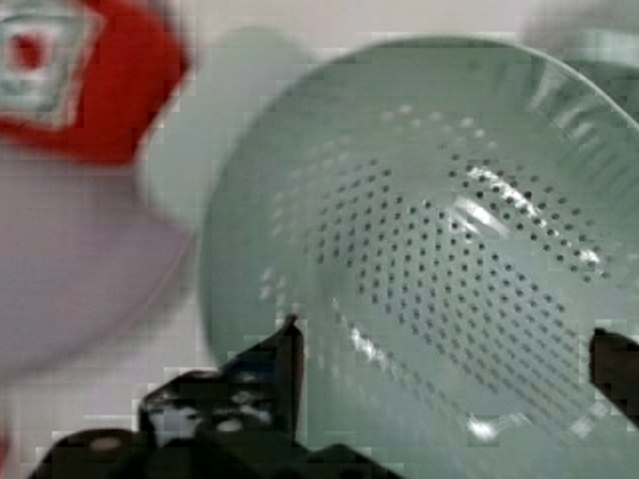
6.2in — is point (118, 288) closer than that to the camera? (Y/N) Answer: N
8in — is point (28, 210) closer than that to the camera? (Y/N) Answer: N
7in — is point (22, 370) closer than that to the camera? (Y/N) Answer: N
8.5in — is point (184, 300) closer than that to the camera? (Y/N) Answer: N
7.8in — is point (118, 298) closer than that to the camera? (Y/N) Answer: N
